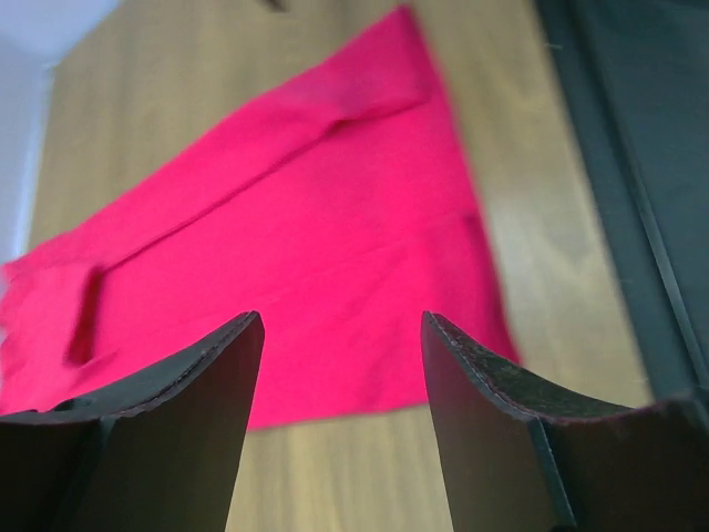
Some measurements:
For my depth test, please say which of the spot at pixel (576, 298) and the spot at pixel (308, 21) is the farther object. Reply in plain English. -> the spot at pixel (308, 21)
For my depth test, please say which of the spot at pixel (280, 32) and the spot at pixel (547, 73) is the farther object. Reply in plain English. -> the spot at pixel (280, 32)
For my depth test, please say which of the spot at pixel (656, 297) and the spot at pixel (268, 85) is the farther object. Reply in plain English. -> the spot at pixel (268, 85)
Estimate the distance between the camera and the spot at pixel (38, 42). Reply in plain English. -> Its depth is about 717mm.
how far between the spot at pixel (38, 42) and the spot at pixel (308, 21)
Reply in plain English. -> It comes to 622mm.
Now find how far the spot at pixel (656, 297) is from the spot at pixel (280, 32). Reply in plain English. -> It's about 363mm.
